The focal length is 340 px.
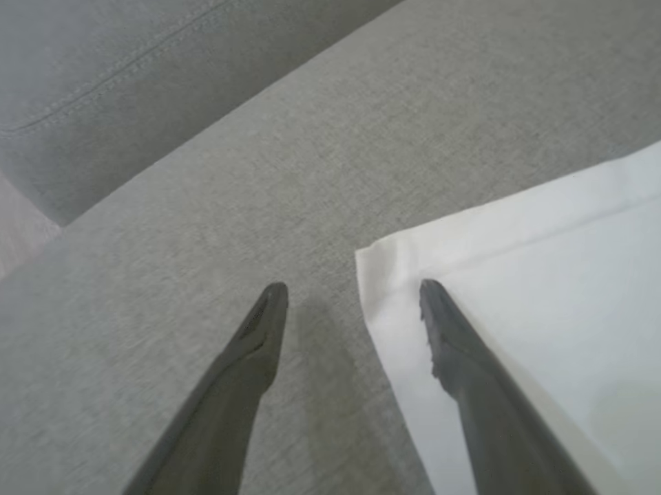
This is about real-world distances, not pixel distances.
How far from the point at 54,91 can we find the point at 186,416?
27.2 cm

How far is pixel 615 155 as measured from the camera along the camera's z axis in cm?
10.7

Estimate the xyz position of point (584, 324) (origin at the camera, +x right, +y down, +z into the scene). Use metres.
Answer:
(0.073, 0.022, 0.089)

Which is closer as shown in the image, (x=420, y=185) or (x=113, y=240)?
(x=420, y=185)

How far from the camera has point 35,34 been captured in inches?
9.39

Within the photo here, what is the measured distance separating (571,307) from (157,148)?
11.15 inches

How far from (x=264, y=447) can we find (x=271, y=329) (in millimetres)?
39

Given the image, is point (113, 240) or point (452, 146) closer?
point (452, 146)

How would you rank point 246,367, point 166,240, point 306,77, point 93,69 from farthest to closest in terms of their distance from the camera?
point 93,69 → point 306,77 → point 166,240 → point 246,367

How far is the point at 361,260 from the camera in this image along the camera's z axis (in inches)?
4.44

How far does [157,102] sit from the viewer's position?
0.253 meters

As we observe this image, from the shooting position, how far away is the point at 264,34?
0.260m

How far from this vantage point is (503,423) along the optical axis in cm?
5.9

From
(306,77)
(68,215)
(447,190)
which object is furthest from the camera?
(68,215)

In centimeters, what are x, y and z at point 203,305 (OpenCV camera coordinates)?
(-4.4, 2.1, 12.0)

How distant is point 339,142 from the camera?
137 millimetres

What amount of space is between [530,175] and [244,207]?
10.4 centimetres

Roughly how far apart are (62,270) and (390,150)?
148mm

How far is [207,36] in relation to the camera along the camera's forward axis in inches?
9.72

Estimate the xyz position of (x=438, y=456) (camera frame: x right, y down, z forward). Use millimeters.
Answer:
(29, 57, 86)

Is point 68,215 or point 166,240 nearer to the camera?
point 166,240

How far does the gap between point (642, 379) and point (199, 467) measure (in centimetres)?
11.0

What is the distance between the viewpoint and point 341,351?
0.102 meters
